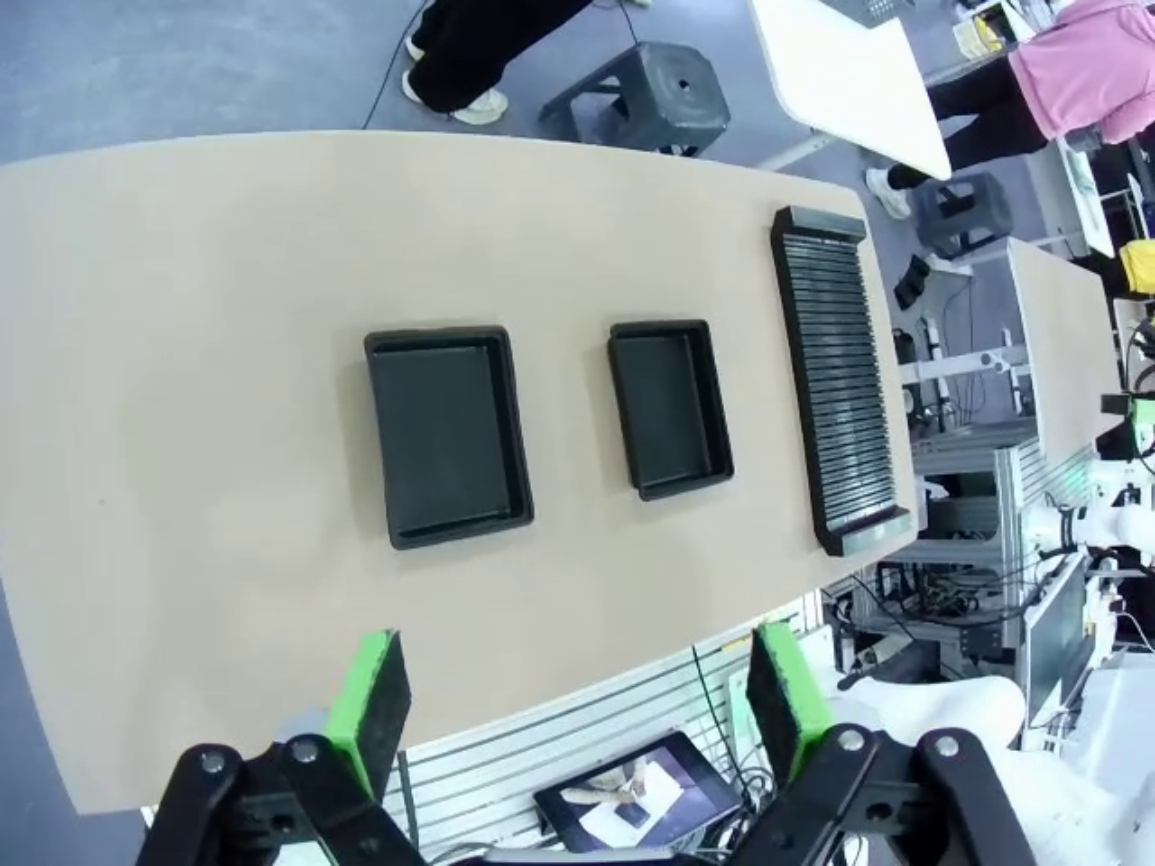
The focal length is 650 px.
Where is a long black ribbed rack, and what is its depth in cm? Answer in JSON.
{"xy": [856, 509], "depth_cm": 86.1}
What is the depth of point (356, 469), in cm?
55.4
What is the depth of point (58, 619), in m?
0.40
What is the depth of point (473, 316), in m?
0.62
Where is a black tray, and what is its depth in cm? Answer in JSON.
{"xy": [443, 383], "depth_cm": 59.9}
